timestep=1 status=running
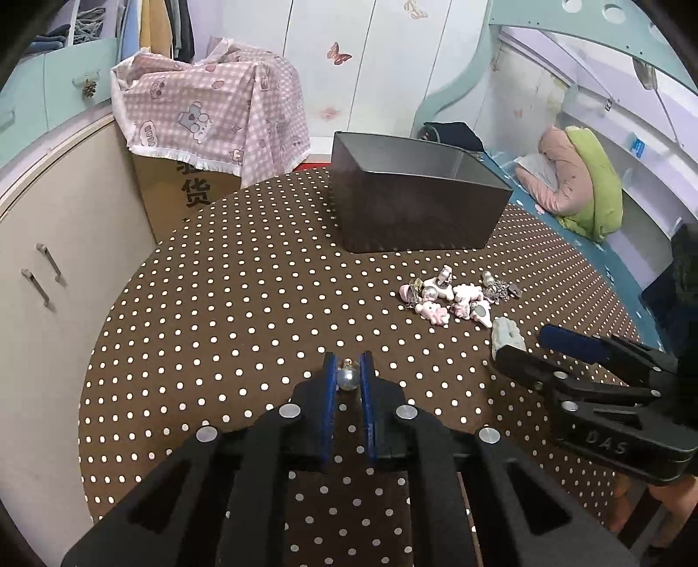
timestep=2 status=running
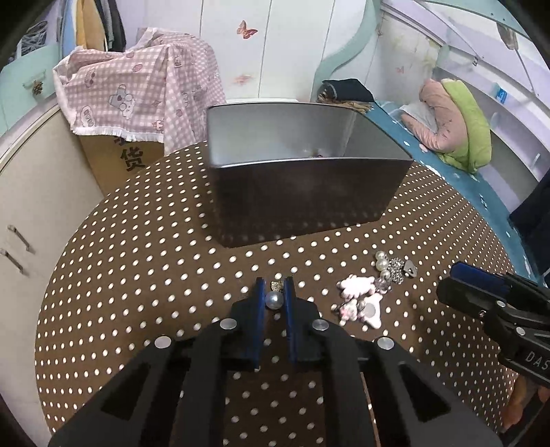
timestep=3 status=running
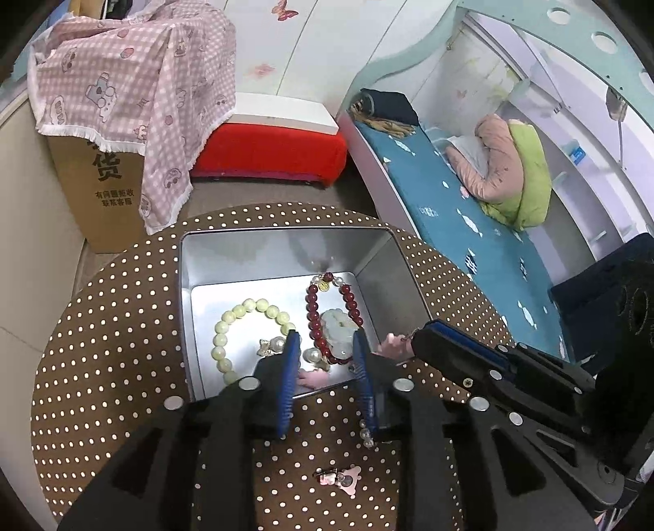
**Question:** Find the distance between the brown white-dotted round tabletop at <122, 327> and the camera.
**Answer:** 13.7 centimetres

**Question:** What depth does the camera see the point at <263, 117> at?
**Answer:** 92.0 centimetres

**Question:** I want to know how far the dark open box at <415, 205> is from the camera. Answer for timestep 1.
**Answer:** 18.3 centimetres

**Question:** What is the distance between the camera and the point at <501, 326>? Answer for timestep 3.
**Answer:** 28.9 centimetres

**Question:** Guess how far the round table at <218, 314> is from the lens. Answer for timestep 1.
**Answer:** 15.3 centimetres

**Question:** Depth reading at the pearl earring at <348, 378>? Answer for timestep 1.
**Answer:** 12.9 centimetres

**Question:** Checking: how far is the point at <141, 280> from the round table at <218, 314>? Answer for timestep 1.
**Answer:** 7.9 centimetres

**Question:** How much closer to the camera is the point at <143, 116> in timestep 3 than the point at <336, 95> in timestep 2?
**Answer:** 68.7 centimetres

